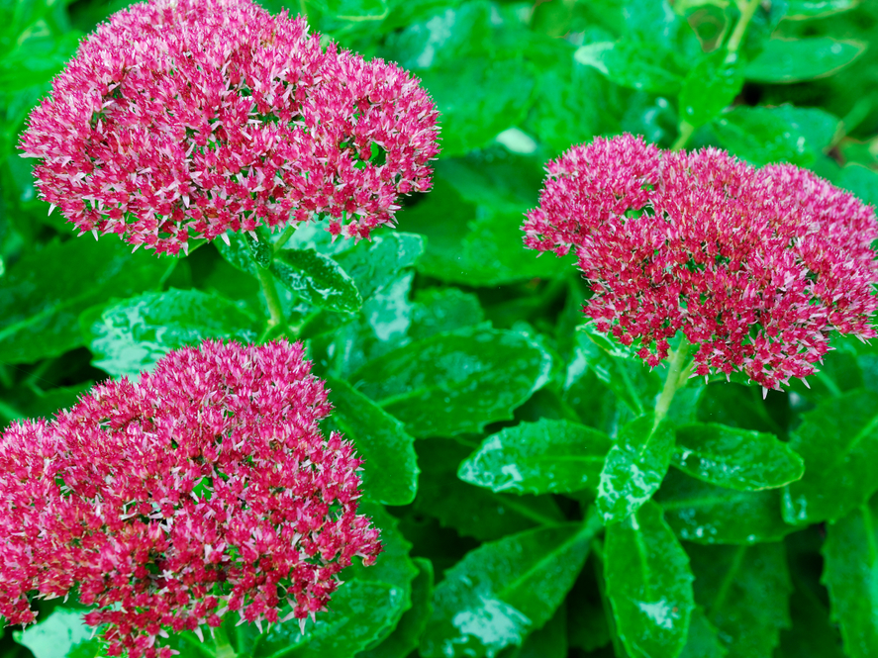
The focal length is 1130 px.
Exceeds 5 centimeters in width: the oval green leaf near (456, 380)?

Nope.

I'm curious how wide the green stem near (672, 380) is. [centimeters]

Close to 0.6 centimeters.

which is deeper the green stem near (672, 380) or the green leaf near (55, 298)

The green leaf, it's more distant.

